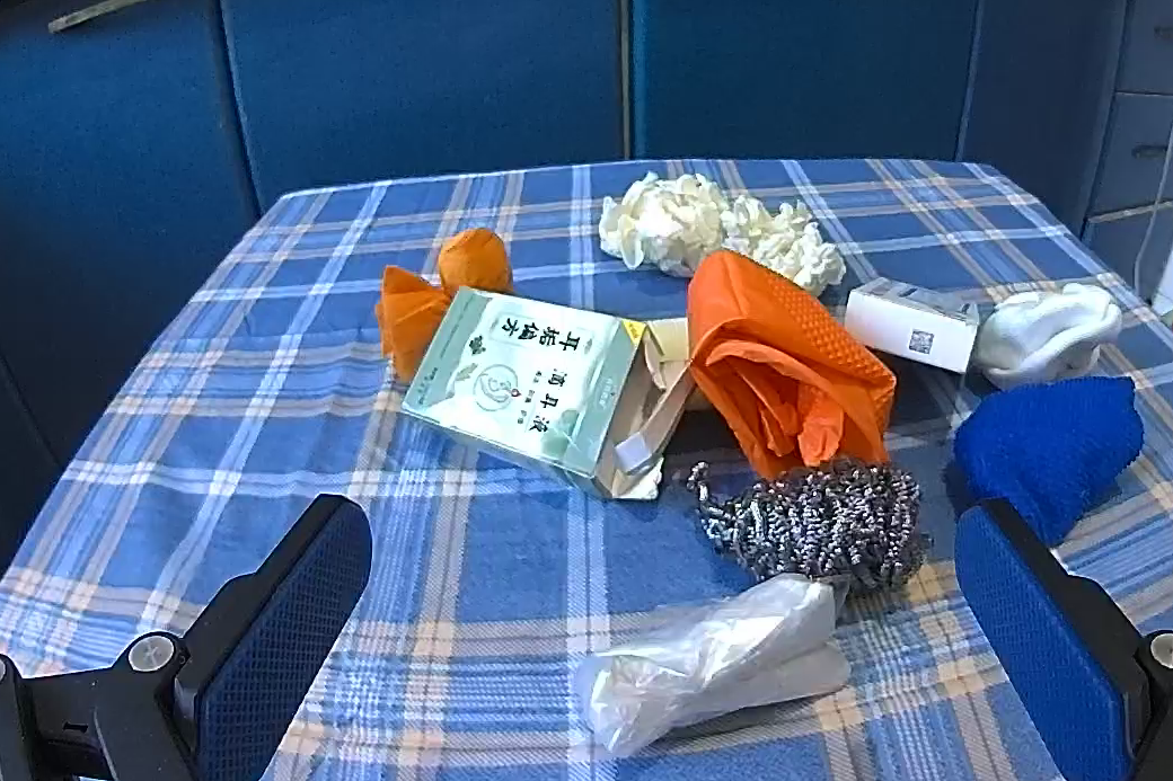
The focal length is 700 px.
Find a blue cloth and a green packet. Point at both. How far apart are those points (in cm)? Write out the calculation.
Blue cloth: at (1044, 446), depth ≈ 21.2 cm
Green packet: at (574, 396), depth ≈ 23.3 cm
Difference in the image plane ≈ 16.3 cm
Depth difference = 23.3 − 21.2 = 2.1 cm
Distance = √(difference in the image plane² + depth difference²) = √(16.3² + 2.1²) = 16.4 cm
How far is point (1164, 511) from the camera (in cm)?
21.0
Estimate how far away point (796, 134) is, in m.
0.774
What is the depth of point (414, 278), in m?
0.274
